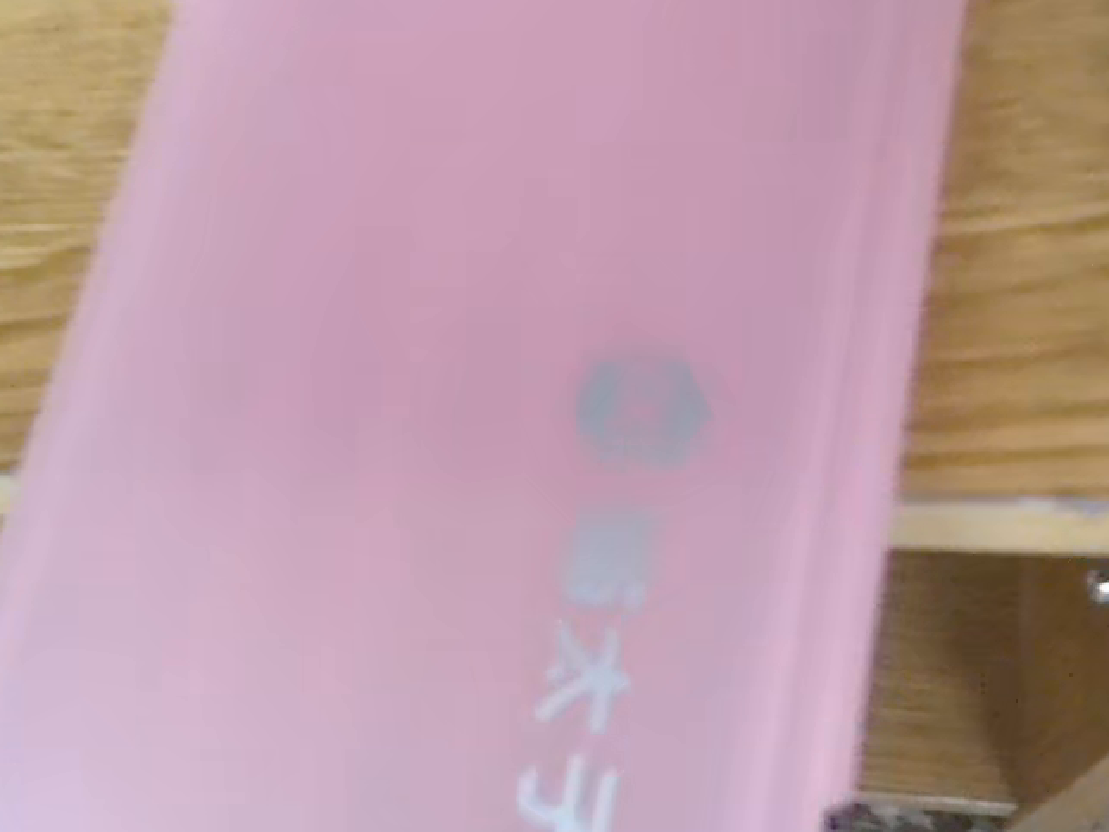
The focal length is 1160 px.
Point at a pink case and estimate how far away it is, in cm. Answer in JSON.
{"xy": [394, 760], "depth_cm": 9.1}
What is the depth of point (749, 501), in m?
0.089
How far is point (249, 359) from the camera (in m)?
0.106
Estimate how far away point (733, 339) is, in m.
0.094
